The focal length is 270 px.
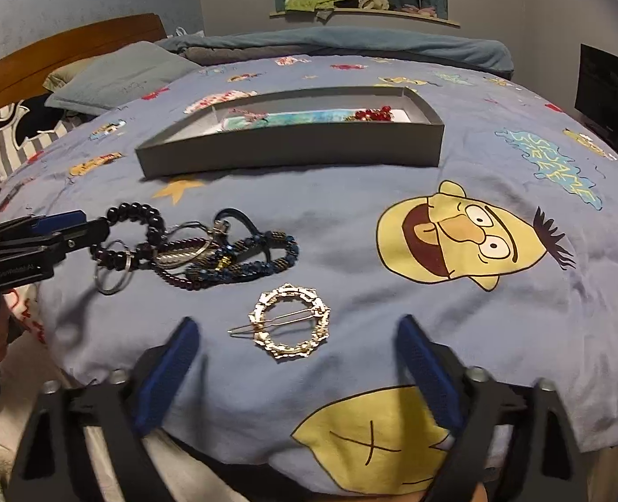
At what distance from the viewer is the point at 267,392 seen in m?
0.114

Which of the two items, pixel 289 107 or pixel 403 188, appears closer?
pixel 403 188

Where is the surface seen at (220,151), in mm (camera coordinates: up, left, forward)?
(86, 75, 215)

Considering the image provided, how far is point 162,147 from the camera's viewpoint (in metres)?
0.218

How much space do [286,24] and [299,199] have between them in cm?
244.9

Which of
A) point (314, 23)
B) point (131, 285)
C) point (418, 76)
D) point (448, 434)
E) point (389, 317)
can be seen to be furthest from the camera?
point (314, 23)

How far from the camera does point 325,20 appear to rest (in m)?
1.663

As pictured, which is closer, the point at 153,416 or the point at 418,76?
the point at 153,416

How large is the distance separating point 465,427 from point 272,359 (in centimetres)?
9.4

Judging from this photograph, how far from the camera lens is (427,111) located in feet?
0.729

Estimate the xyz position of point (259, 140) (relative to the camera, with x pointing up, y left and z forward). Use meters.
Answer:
(0.089, 0.039, 0.203)

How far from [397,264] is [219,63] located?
4.546ft

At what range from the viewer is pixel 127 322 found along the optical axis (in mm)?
146

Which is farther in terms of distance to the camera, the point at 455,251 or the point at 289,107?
the point at 289,107

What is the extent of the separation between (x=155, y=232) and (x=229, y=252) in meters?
0.067

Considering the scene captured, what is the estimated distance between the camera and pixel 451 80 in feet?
1.894

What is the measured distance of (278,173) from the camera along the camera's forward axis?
0.702ft

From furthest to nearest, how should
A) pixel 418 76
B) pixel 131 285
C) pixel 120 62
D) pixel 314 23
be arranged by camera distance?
1. pixel 314 23
2. pixel 120 62
3. pixel 418 76
4. pixel 131 285

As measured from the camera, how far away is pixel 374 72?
0.633 m

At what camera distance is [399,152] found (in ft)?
0.628

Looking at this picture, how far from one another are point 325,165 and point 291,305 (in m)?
0.118

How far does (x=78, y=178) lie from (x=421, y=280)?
44.8cm

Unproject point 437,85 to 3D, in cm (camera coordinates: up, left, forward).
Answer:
(39.2, -31.3, 51.1)
